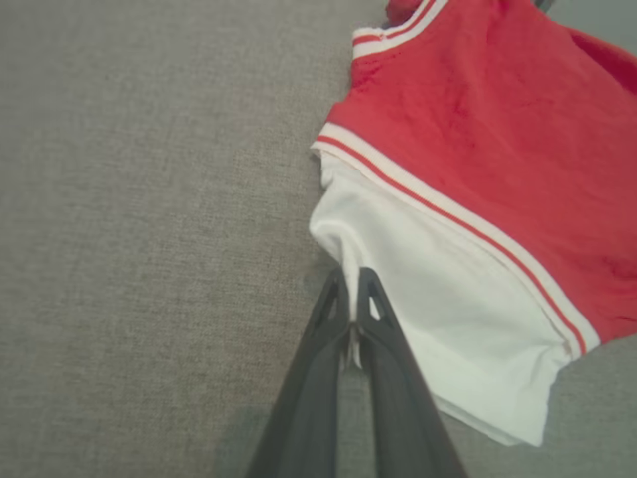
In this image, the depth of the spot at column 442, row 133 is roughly 16.1 centimetres.
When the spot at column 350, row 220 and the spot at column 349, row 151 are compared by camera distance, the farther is the spot at column 349, row 151.
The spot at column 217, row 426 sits 11.9 centimetres from the camera.
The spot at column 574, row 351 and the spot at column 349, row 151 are 13.0 centimetres apart.
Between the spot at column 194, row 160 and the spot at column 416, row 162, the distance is 10.3 centimetres.
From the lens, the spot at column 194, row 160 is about 15.6 centimetres away.
